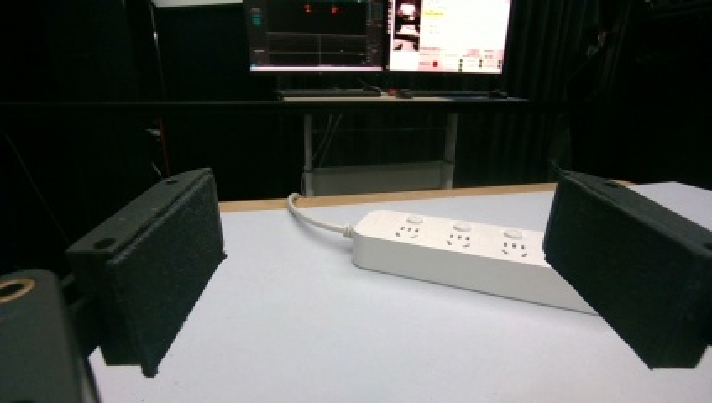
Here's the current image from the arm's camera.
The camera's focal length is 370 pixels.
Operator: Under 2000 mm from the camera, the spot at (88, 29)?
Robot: Yes
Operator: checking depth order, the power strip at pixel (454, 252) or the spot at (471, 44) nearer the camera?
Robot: It's the power strip at pixel (454, 252).
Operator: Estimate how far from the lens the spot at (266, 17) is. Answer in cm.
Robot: I'd estimate 150.2 cm.
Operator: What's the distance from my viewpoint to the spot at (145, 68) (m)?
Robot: The camera is 1.732 m from the spot at (145, 68).
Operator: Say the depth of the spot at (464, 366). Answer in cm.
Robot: Close to 20.8 cm.
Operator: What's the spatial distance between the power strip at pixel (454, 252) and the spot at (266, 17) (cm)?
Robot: I'd say 152.8 cm.
